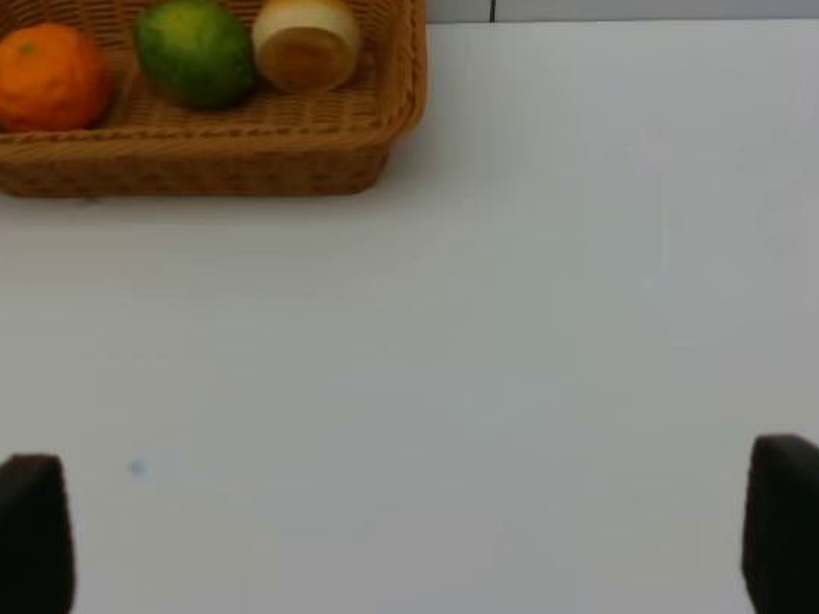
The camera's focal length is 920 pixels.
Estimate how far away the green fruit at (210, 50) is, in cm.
57.0
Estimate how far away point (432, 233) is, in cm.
52.4
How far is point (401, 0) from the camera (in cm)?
59.9
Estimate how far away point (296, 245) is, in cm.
52.3
